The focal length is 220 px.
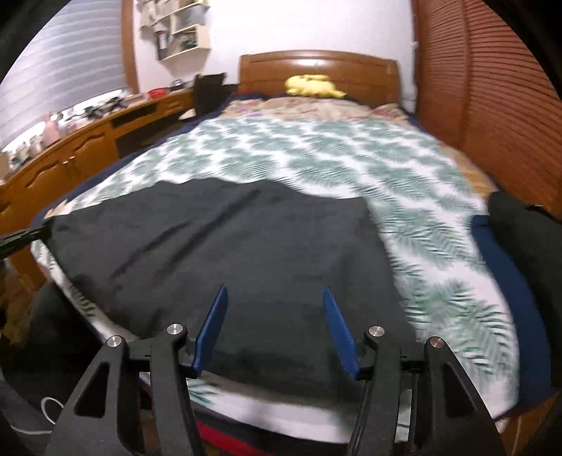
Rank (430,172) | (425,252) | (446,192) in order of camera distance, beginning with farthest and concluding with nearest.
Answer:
(430,172) > (446,192) > (425,252)

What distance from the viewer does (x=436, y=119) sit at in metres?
0.907

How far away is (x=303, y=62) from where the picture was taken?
1458mm

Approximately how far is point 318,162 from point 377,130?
17.37 inches

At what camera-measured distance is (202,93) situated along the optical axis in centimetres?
125.3

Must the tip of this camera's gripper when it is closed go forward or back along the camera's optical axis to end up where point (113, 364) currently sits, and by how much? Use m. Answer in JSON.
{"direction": "back", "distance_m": 0.082}

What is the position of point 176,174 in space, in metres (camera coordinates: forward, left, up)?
(0.561, 0.282, 0.166)

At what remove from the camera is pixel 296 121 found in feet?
3.269

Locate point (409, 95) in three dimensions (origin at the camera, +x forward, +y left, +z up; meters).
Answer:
(1.409, -1.253, 1.277)

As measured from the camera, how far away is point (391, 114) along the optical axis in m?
1.229

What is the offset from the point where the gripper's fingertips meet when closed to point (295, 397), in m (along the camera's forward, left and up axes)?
(0.015, -0.017, -0.105)

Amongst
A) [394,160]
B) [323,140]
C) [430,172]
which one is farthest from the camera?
[323,140]

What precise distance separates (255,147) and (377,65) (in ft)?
5.342

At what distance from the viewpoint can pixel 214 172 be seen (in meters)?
0.548

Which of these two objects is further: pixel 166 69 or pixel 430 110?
pixel 166 69

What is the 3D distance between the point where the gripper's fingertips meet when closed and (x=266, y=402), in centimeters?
11.1

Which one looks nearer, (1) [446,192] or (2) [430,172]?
(1) [446,192]

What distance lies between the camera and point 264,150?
66.2 cm

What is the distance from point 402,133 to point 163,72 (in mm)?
2402

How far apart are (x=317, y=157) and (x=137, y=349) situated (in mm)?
614

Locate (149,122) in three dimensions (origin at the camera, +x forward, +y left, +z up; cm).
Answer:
(133.2, 98.9, 86.5)

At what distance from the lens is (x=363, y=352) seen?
0.065 m

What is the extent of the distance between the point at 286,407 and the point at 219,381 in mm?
67

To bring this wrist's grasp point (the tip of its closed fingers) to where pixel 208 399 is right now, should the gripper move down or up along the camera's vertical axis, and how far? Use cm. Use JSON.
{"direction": "down", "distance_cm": 11.5}

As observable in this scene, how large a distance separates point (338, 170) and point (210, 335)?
20.30 inches

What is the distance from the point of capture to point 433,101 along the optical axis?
0.910 metres
